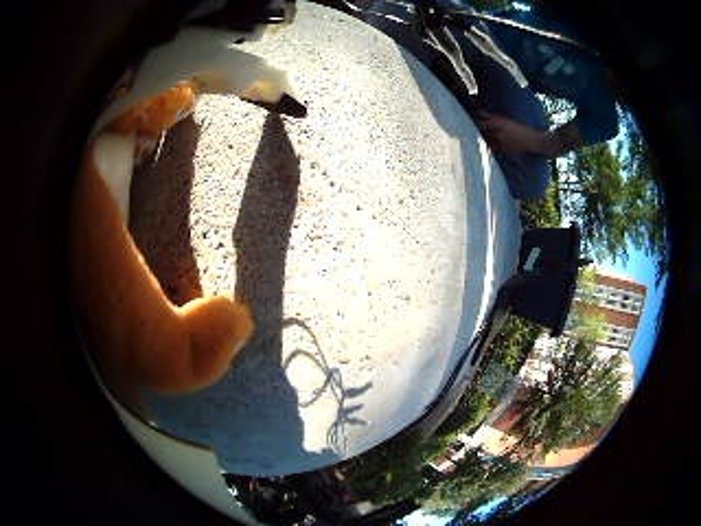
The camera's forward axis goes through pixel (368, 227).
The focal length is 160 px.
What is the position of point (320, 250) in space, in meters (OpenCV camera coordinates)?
(-0.022, 0.004, 0.081)

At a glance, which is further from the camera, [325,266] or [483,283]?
[483,283]

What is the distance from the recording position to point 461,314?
0.641ft

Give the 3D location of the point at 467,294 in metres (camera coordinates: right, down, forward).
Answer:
(0.139, 0.070, 0.198)

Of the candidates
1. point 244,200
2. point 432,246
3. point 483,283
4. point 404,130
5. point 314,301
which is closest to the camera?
point 244,200

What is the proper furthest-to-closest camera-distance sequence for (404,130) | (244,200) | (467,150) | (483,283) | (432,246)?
(483,283) > (467,150) > (432,246) > (404,130) > (244,200)

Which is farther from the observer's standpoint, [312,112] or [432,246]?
[432,246]

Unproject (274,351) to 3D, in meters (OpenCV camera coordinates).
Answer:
(-0.048, 0.057, 0.070)

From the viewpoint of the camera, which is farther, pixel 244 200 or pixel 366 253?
pixel 366 253

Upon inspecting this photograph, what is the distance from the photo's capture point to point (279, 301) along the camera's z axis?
0.233 ft

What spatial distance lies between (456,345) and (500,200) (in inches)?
11.40

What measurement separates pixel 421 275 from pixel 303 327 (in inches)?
3.75

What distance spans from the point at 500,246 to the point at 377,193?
0.347 meters

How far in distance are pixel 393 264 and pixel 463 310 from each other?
0.165m

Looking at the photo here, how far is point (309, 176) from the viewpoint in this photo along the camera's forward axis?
0.074 metres

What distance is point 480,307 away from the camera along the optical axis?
25.3 cm

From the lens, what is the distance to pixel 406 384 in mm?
150

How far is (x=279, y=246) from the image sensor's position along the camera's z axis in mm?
69

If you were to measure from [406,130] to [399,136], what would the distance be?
0.46 inches

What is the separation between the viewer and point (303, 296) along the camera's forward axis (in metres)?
0.078

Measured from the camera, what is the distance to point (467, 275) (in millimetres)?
188

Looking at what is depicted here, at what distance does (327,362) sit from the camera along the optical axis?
0.291 feet

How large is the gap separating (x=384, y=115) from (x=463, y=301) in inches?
8.77
